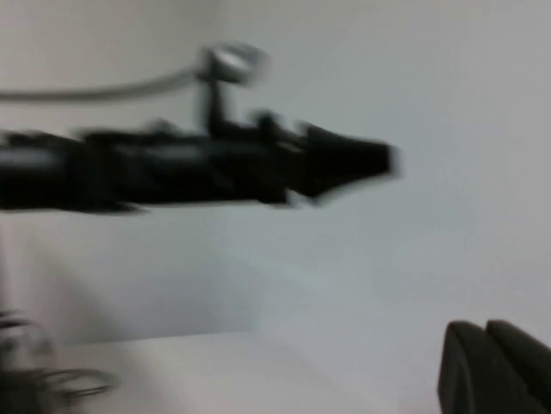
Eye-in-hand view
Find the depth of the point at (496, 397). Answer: 8 centimetres.
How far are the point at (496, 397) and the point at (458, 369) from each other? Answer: 2 centimetres.
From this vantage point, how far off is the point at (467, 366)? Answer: 9 centimetres.
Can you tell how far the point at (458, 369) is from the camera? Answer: 10 centimetres.
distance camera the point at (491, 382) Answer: 9 centimetres.
